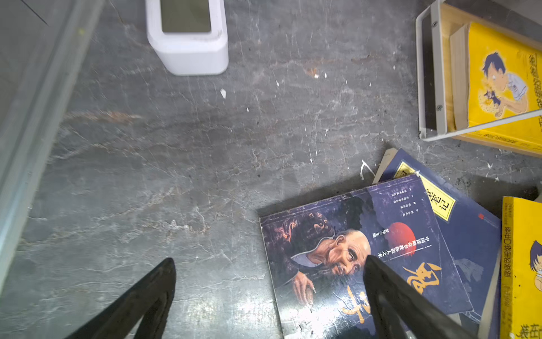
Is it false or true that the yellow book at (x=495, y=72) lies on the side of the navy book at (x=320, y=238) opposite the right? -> False
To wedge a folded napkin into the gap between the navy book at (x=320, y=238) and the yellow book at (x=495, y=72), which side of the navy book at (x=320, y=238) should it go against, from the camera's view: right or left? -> Right
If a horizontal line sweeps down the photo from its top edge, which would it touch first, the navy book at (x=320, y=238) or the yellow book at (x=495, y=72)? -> The yellow book
